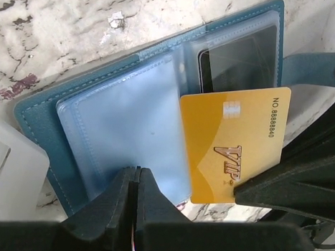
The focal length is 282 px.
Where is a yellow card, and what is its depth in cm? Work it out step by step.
Position in the image: (232, 143)
Endpoints: (186, 151), (282, 143)
Size in pixels = sqrt((282 - 186)**2 + (151 - 143)**2) = 96 px
Physical size ~ 5.3 cm
Distance = focal length * physical size / size in pixels = 282 * 5.3 / 96 = 15.6 cm
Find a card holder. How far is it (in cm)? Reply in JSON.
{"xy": [46, 118], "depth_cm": 11.9}
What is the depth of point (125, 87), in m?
0.128
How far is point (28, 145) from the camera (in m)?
0.092
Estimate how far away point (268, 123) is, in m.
0.148
